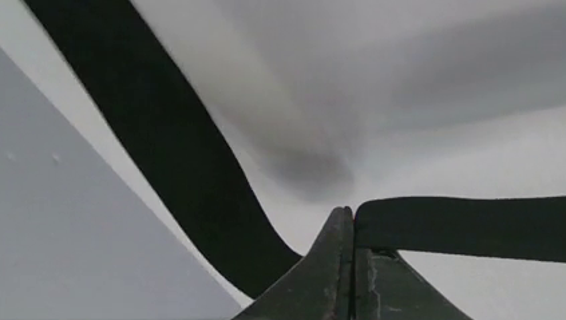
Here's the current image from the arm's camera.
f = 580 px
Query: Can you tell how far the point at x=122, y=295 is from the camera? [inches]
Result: It's 11.6 in away.
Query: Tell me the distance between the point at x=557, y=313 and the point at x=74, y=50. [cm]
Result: 15.4 cm
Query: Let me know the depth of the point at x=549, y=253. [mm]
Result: Close to 111 mm.
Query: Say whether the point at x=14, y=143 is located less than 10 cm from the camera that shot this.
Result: No.
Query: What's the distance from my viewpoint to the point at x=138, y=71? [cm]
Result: Around 16.5 cm.
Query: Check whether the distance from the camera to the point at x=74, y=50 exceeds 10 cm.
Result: Yes.
